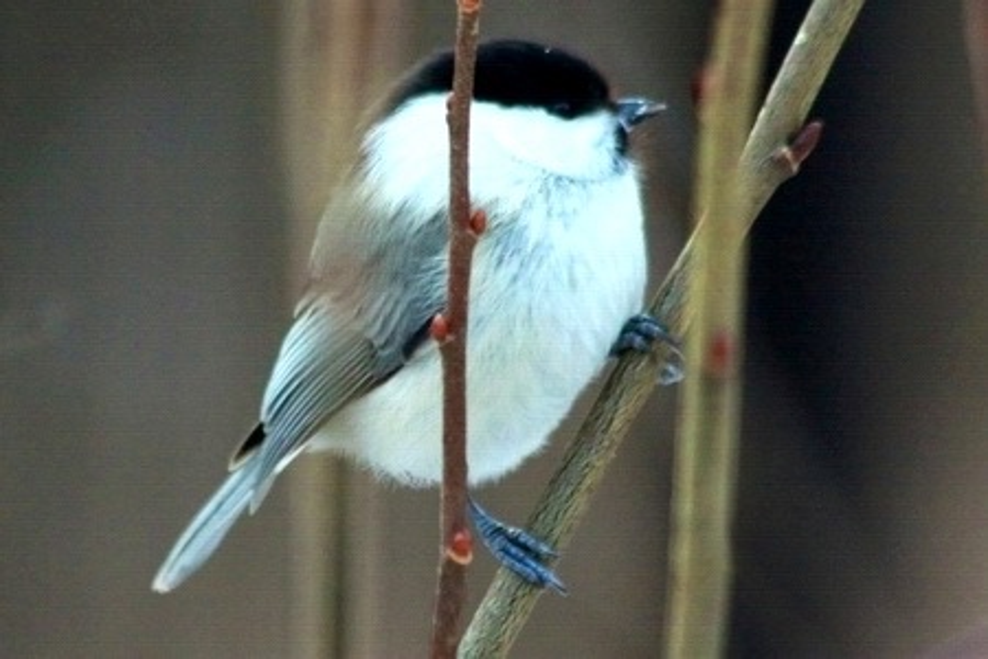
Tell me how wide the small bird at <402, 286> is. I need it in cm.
~4.9cm
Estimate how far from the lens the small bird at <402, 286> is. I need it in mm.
~414mm
